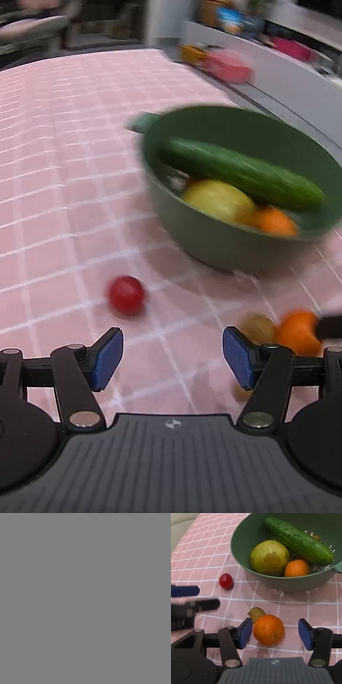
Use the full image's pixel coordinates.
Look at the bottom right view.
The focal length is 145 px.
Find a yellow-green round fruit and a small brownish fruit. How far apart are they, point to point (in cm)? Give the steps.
Yellow-green round fruit: at (270, 557), depth: about 21.6 cm
Small brownish fruit: at (257, 613), depth: about 20.8 cm
Gap in the image plane: about 8.5 cm
Depth gap = 21.6 - 20.8 = 0.8 cm
Distance = sqrt(gap in the image plane^2 + depth gap^2) = sqrt(8.5^2 + 0.8^2) = 8.5 cm
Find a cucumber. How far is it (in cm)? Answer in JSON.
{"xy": [298, 542], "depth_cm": 20.8}
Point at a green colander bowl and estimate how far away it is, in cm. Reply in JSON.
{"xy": [243, 534], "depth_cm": 24.5}
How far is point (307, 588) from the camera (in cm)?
19.9
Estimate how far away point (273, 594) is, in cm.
24.6
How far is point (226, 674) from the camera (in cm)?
4.7
